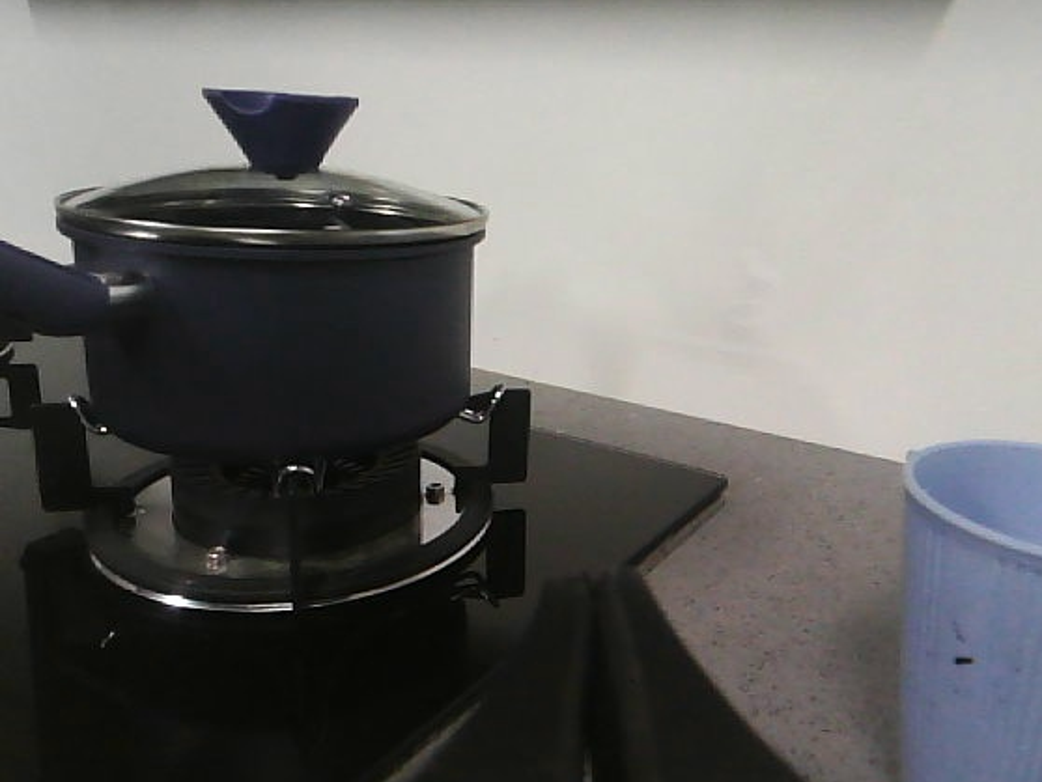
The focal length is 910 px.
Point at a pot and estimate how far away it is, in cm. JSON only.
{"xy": [271, 308], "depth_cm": 32.5}
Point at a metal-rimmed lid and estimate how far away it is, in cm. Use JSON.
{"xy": [281, 200], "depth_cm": 37.1}
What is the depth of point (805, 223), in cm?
55.8
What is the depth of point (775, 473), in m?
0.532
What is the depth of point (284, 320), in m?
0.328
